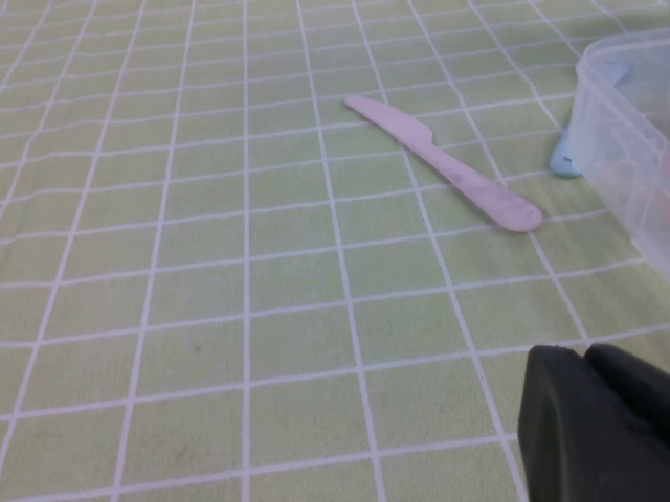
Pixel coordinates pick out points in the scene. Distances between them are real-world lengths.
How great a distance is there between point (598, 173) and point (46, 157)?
0.363 metres

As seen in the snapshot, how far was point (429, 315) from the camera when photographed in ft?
1.005

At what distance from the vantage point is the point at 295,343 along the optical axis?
302 millimetres

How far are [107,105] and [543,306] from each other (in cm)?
37.1

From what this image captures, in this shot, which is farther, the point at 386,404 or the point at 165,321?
the point at 165,321

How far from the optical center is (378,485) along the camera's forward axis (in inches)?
9.57

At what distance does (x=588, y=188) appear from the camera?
0.366m

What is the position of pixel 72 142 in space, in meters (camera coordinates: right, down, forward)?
(-0.191, -0.083, 0.464)

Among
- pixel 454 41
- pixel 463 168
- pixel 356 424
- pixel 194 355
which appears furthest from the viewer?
pixel 454 41

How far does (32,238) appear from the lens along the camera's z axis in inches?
15.14

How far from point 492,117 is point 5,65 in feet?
1.435

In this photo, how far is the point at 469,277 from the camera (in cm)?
32.2

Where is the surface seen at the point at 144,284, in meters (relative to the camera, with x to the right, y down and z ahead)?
(-0.104, 0.015, 0.344)

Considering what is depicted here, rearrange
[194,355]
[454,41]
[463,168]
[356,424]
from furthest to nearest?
1. [454,41]
2. [463,168]
3. [194,355]
4. [356,424]

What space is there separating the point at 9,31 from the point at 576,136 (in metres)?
0.557

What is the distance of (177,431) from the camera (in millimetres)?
272

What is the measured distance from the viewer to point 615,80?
0.384 metres

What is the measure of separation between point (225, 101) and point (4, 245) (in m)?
0.192

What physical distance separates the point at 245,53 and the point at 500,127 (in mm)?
243

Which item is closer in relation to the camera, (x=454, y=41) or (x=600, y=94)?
(x=600, y=94)

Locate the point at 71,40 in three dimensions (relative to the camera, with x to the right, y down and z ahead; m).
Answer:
(-0.250, -0.205, 0.604)

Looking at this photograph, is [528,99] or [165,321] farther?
[528,99]

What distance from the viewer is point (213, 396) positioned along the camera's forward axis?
0.930 ft
